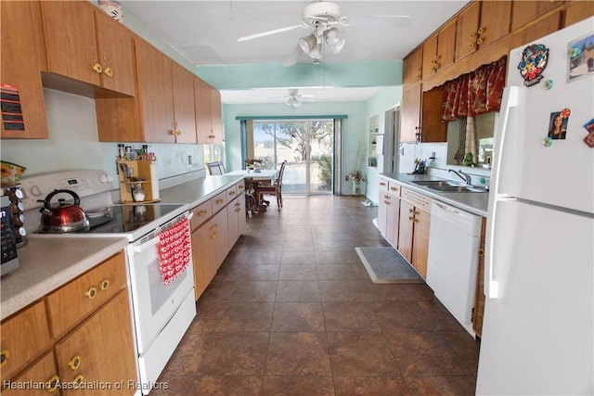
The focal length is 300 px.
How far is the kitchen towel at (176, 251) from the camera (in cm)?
176.9
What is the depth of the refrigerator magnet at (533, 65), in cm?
105.3
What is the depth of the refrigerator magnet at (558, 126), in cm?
96.8
